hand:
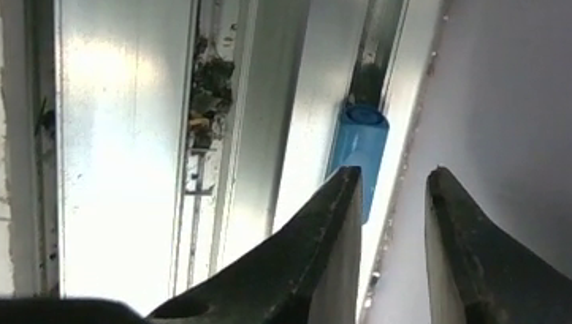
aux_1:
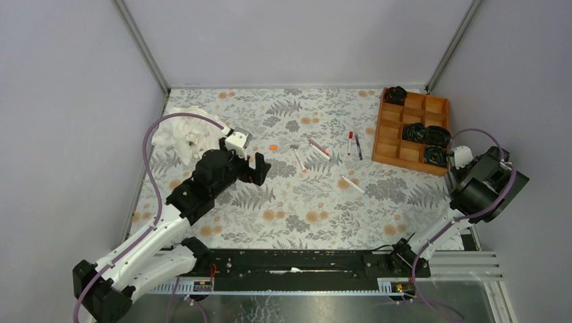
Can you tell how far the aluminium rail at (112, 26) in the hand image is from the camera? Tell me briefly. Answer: Somewhere near 11.3 centimetres.
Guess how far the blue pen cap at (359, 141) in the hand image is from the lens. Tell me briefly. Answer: 15.8 centimetres or so.
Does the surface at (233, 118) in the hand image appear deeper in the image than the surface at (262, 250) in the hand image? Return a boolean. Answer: true
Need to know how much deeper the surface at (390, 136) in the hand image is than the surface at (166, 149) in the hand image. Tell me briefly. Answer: Just about 3.9 centimetres.
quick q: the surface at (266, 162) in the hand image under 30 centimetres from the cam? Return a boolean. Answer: true
